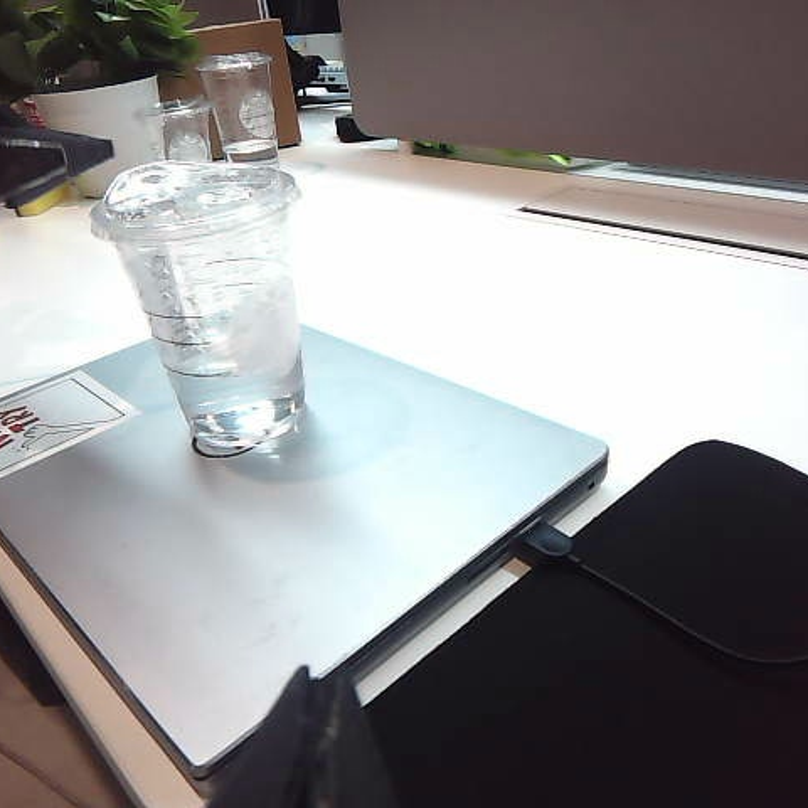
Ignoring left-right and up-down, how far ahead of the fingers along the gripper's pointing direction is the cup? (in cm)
25.1 centimeters
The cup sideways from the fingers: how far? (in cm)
7.9 centimeters left
